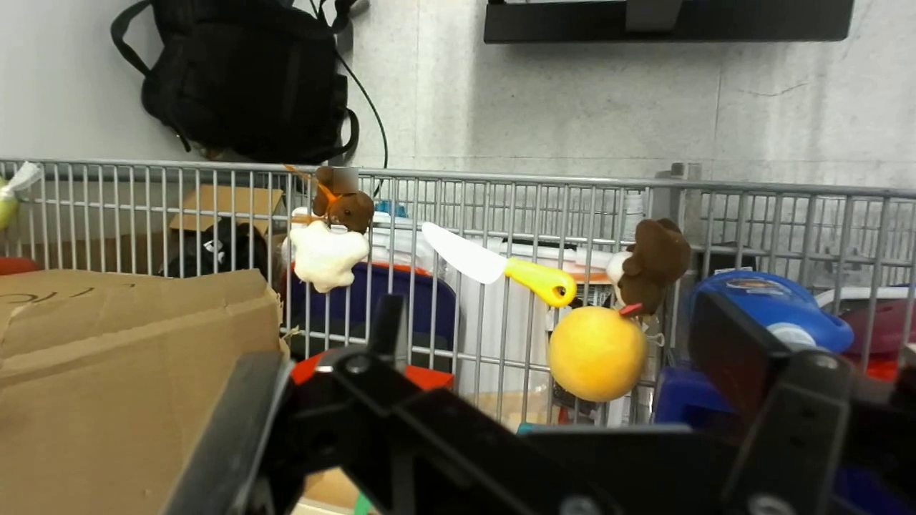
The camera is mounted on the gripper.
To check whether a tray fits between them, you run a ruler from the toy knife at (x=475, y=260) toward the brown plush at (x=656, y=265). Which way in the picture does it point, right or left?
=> right
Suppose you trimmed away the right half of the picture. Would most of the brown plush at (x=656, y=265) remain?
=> no
